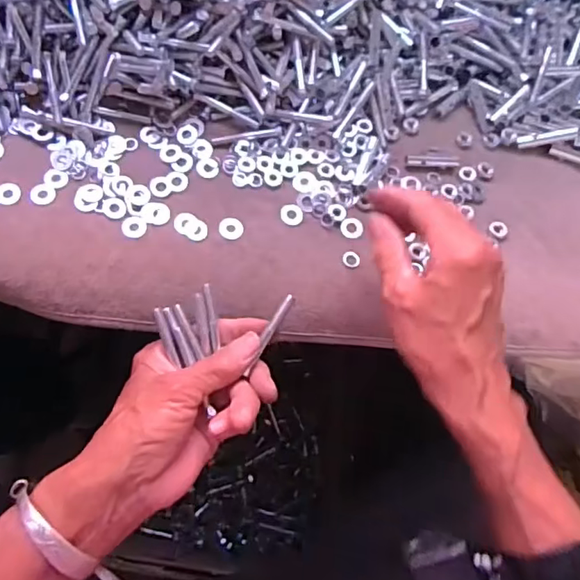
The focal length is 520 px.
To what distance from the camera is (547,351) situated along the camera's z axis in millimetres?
415

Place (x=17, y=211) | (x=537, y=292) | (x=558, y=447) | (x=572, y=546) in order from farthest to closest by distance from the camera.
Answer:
(x=558, y=447), (x=537, y=292), (x=17, y=211), (x=572, y=546)

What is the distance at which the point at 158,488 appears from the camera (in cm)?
30.0

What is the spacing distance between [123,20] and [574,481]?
1.962 feet

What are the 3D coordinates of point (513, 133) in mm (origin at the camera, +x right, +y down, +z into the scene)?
(183, -132, 445)

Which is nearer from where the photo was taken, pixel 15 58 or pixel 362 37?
pixel 15 58

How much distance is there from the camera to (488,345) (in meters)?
0.296

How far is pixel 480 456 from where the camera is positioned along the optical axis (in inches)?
11.34

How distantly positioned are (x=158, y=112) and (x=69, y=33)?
9.0cm

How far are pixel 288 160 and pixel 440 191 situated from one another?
0.124 m

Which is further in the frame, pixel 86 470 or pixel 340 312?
pixel 340 312

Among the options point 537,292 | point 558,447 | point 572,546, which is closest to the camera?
point 572,546

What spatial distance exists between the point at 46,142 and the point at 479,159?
350mm

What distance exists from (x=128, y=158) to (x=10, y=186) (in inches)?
3.53

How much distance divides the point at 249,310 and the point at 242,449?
33.3cm

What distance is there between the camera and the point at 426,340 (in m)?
0.297

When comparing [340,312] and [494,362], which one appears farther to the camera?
[340,312]

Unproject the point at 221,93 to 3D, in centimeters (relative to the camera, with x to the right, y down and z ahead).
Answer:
(-5.5, -15.9, 40.4)

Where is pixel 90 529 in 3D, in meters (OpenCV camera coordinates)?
(-0.107, 0.127, 0.285)

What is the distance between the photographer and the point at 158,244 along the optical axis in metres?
0.373

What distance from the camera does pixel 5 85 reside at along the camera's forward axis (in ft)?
1.213

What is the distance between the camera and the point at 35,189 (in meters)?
0.365

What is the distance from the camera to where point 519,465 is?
0.929 feet
